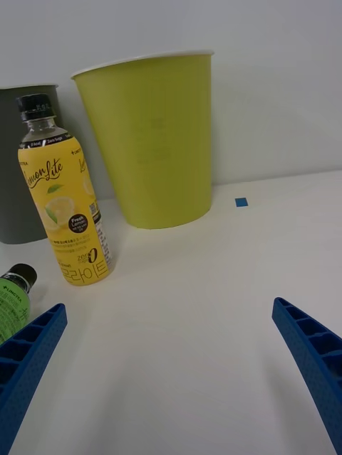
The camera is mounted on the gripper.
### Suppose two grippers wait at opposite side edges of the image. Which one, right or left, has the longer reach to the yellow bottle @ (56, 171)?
Right.

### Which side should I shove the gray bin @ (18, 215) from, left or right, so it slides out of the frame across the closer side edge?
Right.

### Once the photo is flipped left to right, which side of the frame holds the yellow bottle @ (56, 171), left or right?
Right.

